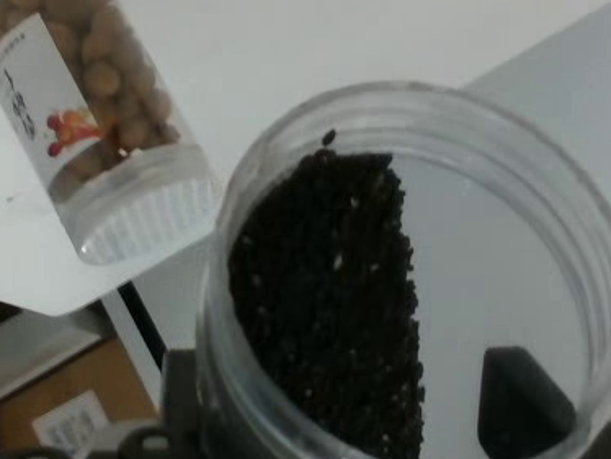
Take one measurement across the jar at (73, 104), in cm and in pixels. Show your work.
True size ≈ 6.2 cm
Edge pixels: (16, 134), (153, 64)
Size in the image = √((153 - 16)² + (134 - 64)²) = 154 px
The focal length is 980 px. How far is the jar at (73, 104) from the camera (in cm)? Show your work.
Distance from the camera = focal length × true size / size in the image = 980 × 6.2 / 154 = 39.5 cm
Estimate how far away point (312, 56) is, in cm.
64.4
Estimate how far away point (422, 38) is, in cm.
71.4
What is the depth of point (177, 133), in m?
0.39
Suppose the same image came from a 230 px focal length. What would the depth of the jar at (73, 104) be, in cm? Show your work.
Distance from the camera = focal length × true size / size in the image = 230 × 6.2 / 154 = 9.3 cm
